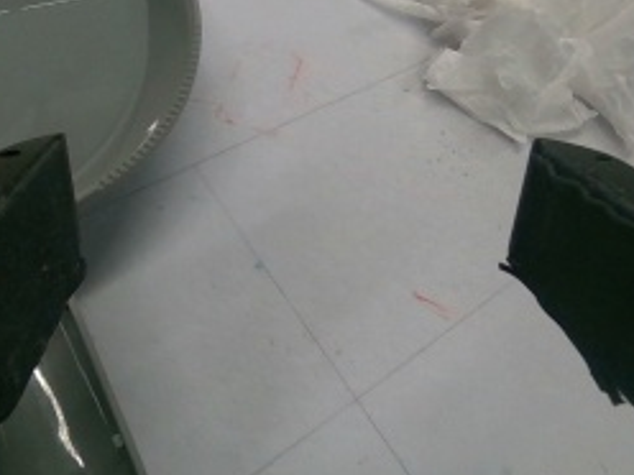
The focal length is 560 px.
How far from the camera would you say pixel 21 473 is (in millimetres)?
131

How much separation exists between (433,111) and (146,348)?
14.4 centimetres

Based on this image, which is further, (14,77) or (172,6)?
(172,6)

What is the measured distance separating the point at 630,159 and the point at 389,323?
134 millimetres

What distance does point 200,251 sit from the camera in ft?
0.56

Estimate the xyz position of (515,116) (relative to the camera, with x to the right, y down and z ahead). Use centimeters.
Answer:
(7.8, -4.8, 22.6)

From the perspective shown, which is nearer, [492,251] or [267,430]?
[267,430]

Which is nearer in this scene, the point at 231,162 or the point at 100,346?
the point at 100,346

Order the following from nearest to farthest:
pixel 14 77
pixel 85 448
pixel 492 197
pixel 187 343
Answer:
pixel 85 448 < pixel 187 343 < pixel 14 77 < pixel 492 197

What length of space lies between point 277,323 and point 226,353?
1.8 centimetres

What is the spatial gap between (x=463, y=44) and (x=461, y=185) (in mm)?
58

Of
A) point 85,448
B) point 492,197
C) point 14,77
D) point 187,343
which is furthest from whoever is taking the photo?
point 492,197

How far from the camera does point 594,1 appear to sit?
22.8 centimetres

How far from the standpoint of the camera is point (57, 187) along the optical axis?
0.285 feet

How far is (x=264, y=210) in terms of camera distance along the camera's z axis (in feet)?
0.60

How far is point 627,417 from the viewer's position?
0.18 meters

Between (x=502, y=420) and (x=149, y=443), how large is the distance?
0.336ft

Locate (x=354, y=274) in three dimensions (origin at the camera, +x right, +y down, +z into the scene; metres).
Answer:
(0.011, 0.012, 0.182)

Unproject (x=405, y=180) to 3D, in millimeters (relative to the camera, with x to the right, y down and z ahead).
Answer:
(31, -21, 205)

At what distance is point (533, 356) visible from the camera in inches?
7.25

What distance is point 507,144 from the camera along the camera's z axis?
227 millimetres

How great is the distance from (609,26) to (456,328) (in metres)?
0.14

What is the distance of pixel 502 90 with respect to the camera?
220 millimetres
